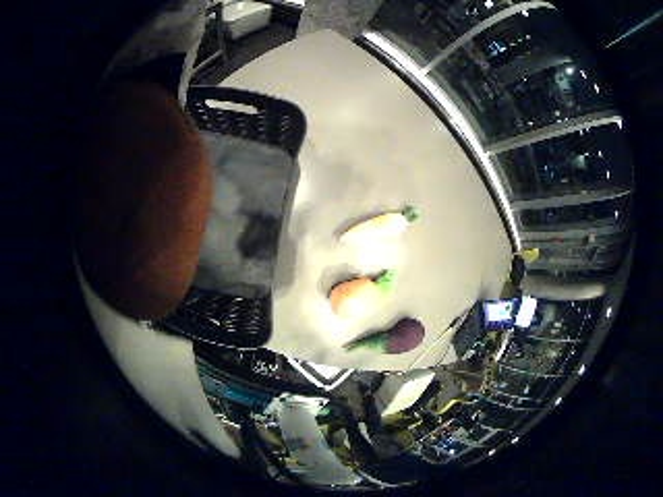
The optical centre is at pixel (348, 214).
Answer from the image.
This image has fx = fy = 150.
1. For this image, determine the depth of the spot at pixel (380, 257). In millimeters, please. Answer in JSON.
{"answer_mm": 383}
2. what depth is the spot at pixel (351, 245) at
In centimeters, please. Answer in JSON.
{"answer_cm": 32.2}
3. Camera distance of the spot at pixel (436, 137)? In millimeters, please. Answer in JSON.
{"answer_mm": 519}
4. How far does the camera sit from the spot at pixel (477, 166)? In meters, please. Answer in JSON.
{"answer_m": 1.658}
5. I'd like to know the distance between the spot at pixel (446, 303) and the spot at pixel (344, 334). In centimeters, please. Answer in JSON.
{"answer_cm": 42.5}
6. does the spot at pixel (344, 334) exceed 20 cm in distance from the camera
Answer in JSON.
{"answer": true}
